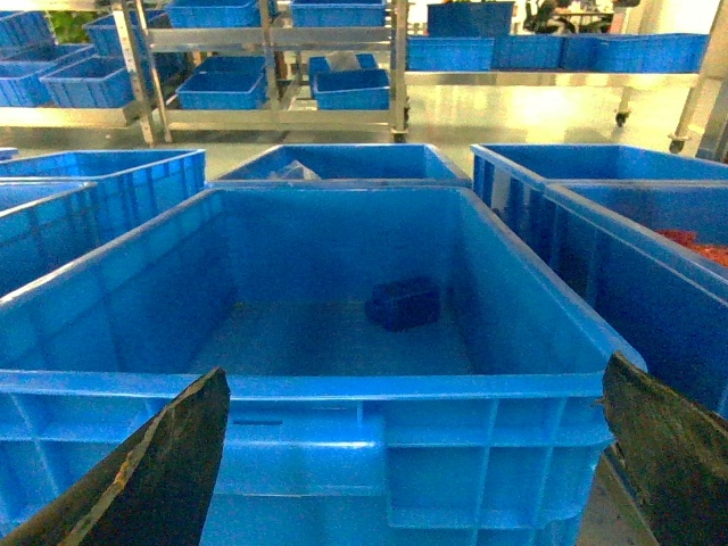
How far off is point column 269, row 163 from whoever took this picture?
Answer: 85.7 centimeters
How far are the blue bin at pixel column 341, row 393 and point column 71, row 432 from each other?
Answer: 11.4 centimeters
Give me the range from the camera to point column 110, row 366.
Answer: 33.0 centimeters
Assess if the blue bin at pixel column 341, row 393 is at a larger distance from the camera than point column 200, row 464.
Answer: yes
